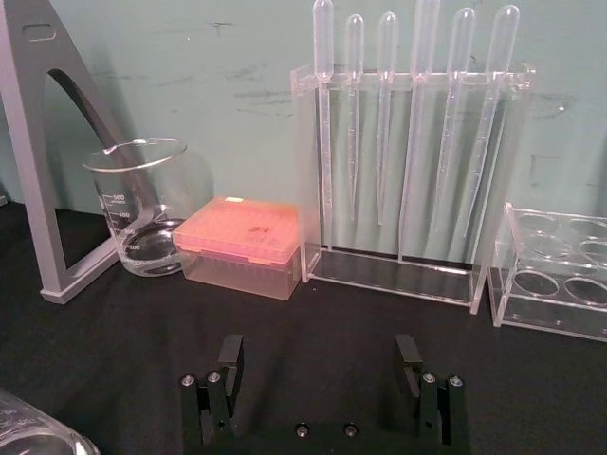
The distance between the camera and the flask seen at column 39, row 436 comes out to 7.9 inches.
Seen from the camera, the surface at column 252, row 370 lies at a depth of 10.7 inches.
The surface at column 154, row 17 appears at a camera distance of 13.7 inches.
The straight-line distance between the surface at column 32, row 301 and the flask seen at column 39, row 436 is 7.5 inches.
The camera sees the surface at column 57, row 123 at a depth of 17.8 inches.
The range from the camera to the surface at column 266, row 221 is 14.0 inches.
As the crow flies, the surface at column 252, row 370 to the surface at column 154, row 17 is 12.9 inches.
